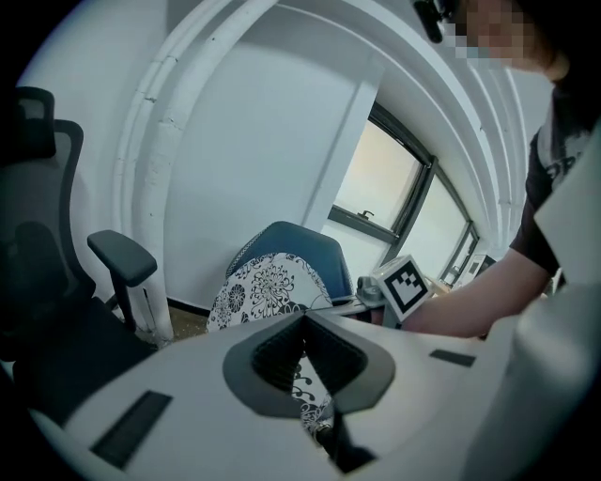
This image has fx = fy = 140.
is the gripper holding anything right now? it doesn't look like the gripper is holding anything.
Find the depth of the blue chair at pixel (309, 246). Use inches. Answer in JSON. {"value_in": 20.0}
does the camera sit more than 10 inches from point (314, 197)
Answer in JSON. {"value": true}
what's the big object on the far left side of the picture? a black office chair
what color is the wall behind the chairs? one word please white
